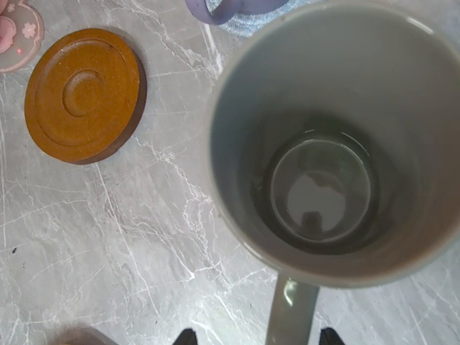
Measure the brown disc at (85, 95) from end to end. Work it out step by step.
Physical span ≈ 10.8 cm
Edges: (58, 158), (113, 33)
Span in pixels = √((113 − 58)² + (158 − 33)²) = 137 px
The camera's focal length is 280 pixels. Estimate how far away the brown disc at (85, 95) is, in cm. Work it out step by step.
Depth = focal length × physical span / span in pixels = 280 × 10.8 / 137 = 22.1 cm
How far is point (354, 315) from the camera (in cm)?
18.0
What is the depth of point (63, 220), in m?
0.227
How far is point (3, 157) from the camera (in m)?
0.248
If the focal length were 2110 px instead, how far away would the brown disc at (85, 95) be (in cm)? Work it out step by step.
Depth = focal length × physical span / span in pixels = 2110 × 10.8 / 137 = 166.3 cm
